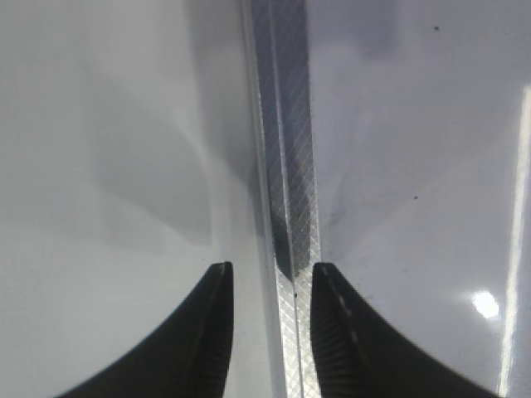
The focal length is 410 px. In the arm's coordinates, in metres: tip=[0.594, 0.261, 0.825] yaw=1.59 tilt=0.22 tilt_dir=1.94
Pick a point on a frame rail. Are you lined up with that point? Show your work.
Frame rail: at (287, 166)
Going straight down, the gripper lands at: (257, 260)
Error right in the picture ~ 0.011 m
Error up in the picture ~ 0.035 m
Picture right, in the arm's axes = (cos(yaw), sin(yaw)) = (cos(1.59), sin(1.59)) = (-0.019, 1.000)
Picture up, in the arm's axes = (-sin(yaw), cos(yaw)) = (-1.000, -0.019)
Move = error right * picture right + error up * picture up = 0.011 * (-0.019, 1.000) + 0.035 * (-1.000, -0.019) = (-0.035, 0.010) m
New position = tip + move = (0.594, 0.261) + (-0.035, 0.010) = (0.559, 0.271) m
Length of the move = sqrt((-0.035)**2 + 0.010**2) = 0.036 m
Lined up (within 0.02 m)? 0.036 >= 0.02, so no
